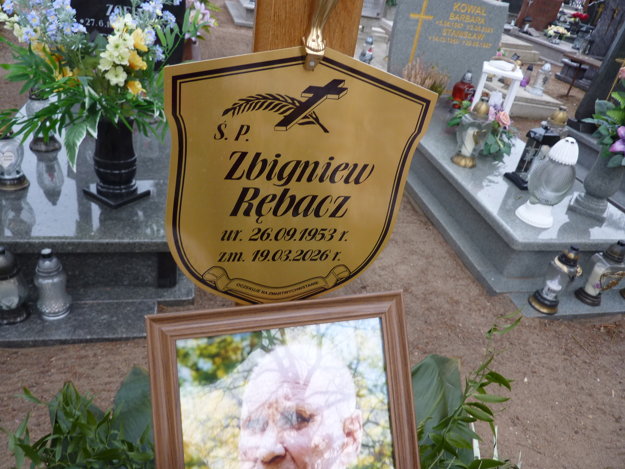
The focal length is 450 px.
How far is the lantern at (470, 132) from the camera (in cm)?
232.2
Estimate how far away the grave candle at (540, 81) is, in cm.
464.4
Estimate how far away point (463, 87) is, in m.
3.25
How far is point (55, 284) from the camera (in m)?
1.26
